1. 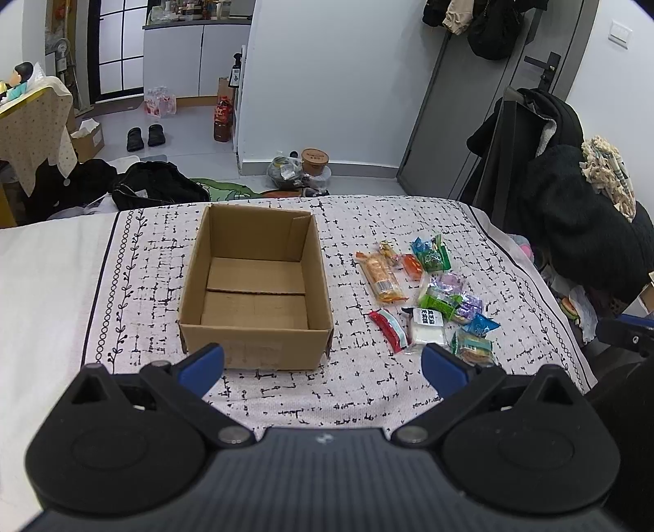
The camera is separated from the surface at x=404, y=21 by one hundred five centimetres.
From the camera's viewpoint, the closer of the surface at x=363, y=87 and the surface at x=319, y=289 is the surface at x=319, y=289.
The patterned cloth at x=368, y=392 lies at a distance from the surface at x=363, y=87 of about one hundred forty-six centimetres.
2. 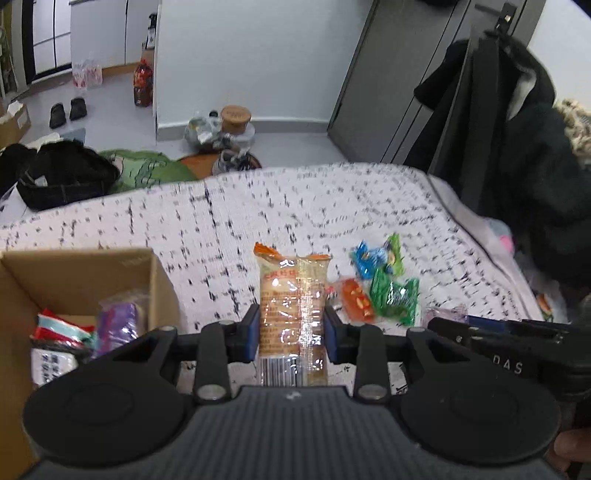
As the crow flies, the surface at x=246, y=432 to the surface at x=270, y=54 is one hundred thirty-four centimetres.
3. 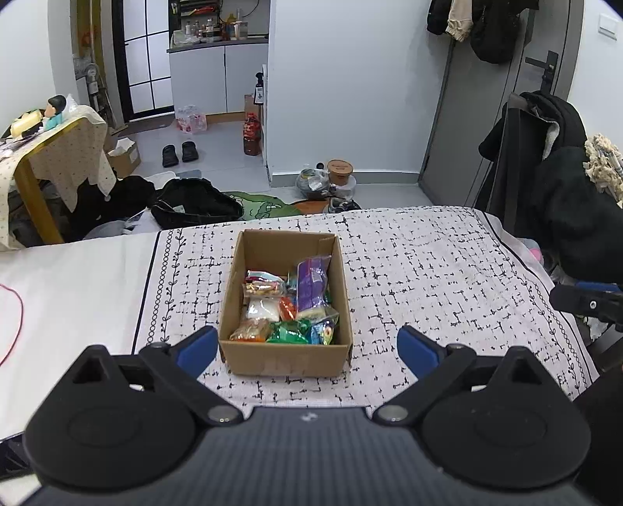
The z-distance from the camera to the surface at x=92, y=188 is one hundred one centimetres.
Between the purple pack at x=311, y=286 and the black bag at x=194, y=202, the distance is ninety-one centimetres.
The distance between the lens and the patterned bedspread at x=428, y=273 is fifty-three centimetres.
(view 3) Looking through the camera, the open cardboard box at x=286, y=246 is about forty-eight centimetres away.
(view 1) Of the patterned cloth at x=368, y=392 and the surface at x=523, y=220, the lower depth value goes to the patterned cloth at x=368, y=392.
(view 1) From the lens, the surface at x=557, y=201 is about fifty-one centimetres away.
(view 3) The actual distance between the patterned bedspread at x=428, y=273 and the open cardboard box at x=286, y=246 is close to twenty-eight centimetres.
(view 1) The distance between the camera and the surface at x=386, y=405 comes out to thirty-four centimetres.
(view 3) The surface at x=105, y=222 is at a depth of one hundred eighteen centimetres.
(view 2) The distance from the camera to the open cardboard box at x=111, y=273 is eighteen centimetres.
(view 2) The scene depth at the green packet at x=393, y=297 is twenty-seven centimetres.
